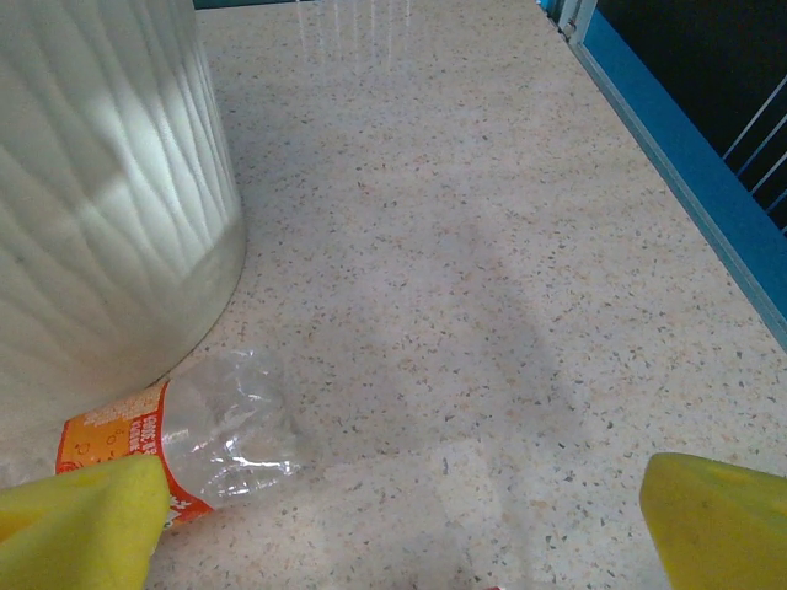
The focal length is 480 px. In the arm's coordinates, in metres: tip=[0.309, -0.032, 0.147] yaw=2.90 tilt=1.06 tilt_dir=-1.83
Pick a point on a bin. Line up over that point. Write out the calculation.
Bin: at (111, 209)
Spot straight below the gripper: (393, 561)
Error right in the image ≈ -0.099 m
Error up in the image ≈ 0.096 m
Image right, in the arm's axes = (cos(yaw), sin(yaw)) = (cos(2.90), sin(2.90)) = (-0.971, 0.239)
Image up, in the arm's axes = (-sin(yaw), cos(yaw)) = (-0.239, -0.971)
Move = error right · image right + error up · image up = -0.099 · (-0.971, 0.239) + 0.096 · (-0.239, -0.971) = (0.073, -0.117) m
Goal = tip + move = (0.309, -0.032) + (0.073, -0.117) = (0.382, -0.149) m
Distance to move = √(0.073² + (-0.117)²) = 0.138 m
Lined up before the move (within 0.02 m)? 0.138 ≥ 0.02, so no
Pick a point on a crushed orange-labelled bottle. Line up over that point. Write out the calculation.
Crushed orange-labelled bottle: at (185, 449)
Spot straight below the gripper: (393, 561)
Error right in the image ≈ -0.077 m
Error up in the image ≈ 0.031 m
Image right, in the arm's axes = (cos(yaw), sin(yaw)) = (cos(2.90), sin(2.90)) = (-0.971, 0.239)
Image up, in the arm's axes = (-sin(yaw), cos(yaw)) = (-0.239, -0.971)
Move = error right · image right + error up · image up = -0.077 · (-0.971, 0.239) + 0.031 · (-0.239, -0.971) = (0.067, -0.049) m
Goal = tip + move = (0.309, -0.032) + (0.067, -0.049) = (0.376, -0.081) m
Distance to move = √(0.067² + (-0.049)²) = 0.083 m
Lined up before the move (within 0.02 m)? 0.083 ≥ 0.02, so no
